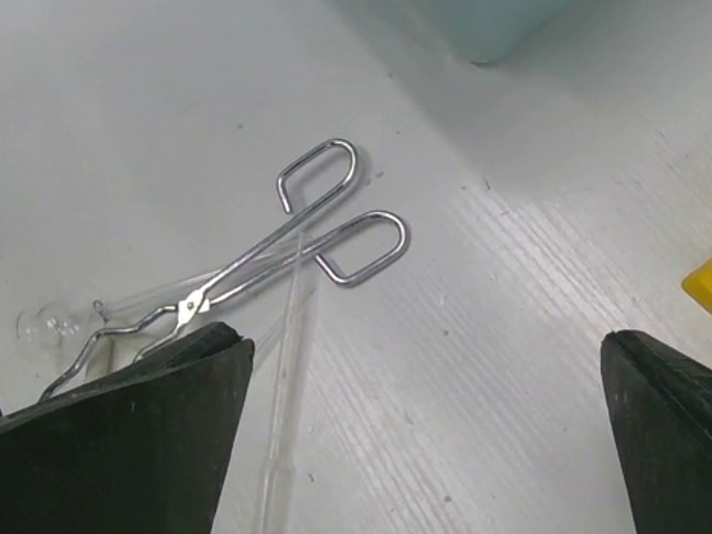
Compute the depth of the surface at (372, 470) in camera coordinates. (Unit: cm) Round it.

It's roughly 32 cm from the lens.

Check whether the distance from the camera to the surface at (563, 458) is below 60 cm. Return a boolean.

true

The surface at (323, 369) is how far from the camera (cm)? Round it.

About 34 cm from the camera.

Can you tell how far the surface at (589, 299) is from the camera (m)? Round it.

Depth: 0.30 m.

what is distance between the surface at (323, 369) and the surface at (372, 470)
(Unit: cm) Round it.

~6 cm

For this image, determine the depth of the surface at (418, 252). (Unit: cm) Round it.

It's about 34 cm away.

